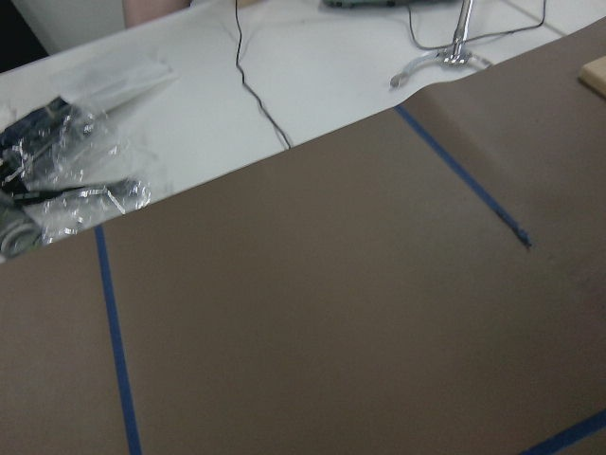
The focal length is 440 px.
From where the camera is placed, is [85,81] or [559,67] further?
[85,81]

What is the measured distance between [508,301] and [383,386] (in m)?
0.136

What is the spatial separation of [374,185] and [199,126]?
39.6 cm

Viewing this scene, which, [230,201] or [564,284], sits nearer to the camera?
[564,284]

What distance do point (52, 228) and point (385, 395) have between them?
1.768 ft

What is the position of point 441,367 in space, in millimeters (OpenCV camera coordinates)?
(117, 116, 371)

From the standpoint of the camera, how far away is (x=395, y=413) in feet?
1.169

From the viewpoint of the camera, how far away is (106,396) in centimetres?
40.1

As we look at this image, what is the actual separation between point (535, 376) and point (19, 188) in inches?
28.56

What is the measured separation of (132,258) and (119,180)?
0.843 ft

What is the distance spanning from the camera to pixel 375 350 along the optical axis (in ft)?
1.274

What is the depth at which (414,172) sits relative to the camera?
49.4cm

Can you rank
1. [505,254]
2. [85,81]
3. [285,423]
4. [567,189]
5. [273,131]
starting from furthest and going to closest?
[85,81] → [273,131] → [567,189] → [505,254] → [285,423]

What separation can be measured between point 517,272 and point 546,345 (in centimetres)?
7.0

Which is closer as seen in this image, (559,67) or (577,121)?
(577,121)

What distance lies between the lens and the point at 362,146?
0.528 metres

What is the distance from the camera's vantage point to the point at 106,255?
49.6 cm

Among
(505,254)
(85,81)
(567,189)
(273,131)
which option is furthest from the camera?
(85,81)

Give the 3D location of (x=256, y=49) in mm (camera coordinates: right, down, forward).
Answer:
(-94, -359, 877)

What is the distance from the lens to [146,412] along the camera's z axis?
0.388 m

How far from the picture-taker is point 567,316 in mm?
379

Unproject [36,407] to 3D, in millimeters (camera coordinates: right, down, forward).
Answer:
(-247, 164, 405)

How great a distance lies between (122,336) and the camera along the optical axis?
0.434m
